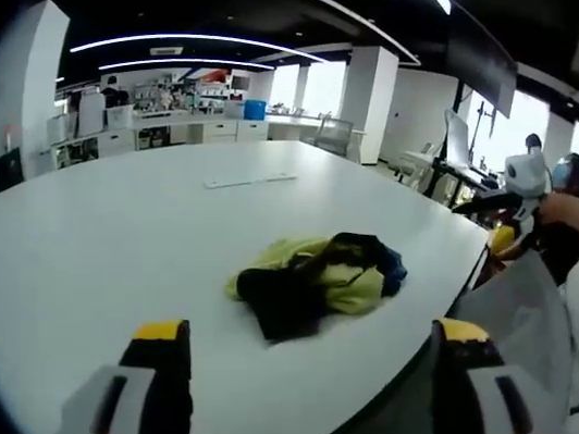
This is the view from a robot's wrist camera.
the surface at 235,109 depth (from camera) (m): 2.80
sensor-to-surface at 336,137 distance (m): 3.03
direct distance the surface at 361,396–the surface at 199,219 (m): 0.42
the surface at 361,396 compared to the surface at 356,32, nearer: surface at 361,396
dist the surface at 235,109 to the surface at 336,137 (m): 1.45
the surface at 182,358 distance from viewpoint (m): 0.07
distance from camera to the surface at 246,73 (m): 6.45
